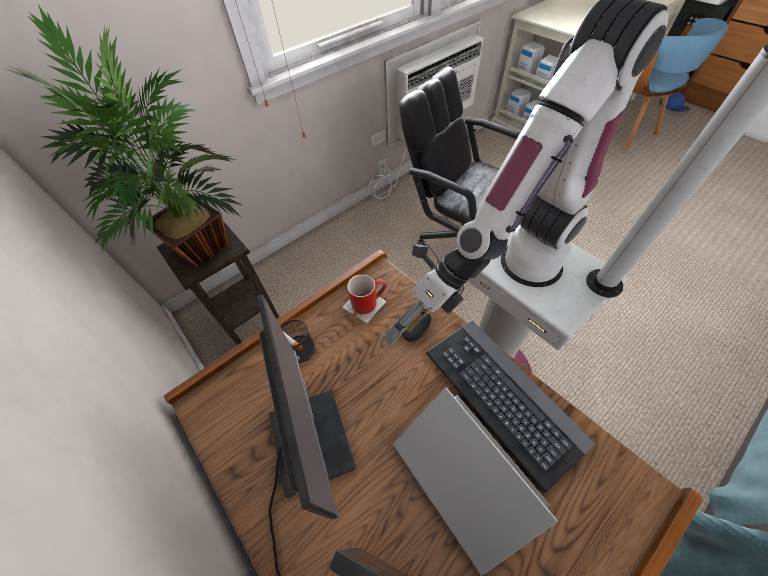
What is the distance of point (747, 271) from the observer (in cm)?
202.6

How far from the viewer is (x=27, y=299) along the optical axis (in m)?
0.662

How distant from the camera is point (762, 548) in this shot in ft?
2.940

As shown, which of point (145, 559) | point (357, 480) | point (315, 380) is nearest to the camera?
point (145, 559)

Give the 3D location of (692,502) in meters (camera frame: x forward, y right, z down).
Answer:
(0.742, 0.641, 0.445)

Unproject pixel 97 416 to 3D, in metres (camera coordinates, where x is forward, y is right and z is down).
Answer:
(0.613, -0.491, 0.220)

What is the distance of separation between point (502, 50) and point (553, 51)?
1.152ft

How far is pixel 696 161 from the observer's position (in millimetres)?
629

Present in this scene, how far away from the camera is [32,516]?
0.370m

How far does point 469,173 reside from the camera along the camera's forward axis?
6.302 ft

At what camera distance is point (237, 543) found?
79.0 cm

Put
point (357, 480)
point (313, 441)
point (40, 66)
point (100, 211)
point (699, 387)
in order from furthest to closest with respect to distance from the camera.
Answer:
point (699, 387), point (100, 211), point (40, 66), point (357, 480), point (313, 441)

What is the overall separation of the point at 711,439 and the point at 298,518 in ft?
5.781

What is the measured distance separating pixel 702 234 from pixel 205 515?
2861mm

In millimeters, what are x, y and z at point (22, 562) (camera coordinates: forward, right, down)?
(329, -333, 252)

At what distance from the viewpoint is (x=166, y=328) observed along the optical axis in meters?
1.674

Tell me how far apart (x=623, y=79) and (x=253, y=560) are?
3.513ft

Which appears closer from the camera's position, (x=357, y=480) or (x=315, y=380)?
(x=357, y=480)

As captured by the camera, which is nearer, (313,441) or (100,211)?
(313,441)

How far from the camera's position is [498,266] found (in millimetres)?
998

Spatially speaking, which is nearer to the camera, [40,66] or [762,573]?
[762,573]

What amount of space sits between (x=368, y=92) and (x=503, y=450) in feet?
6.290

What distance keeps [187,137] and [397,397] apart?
1405 millimetres
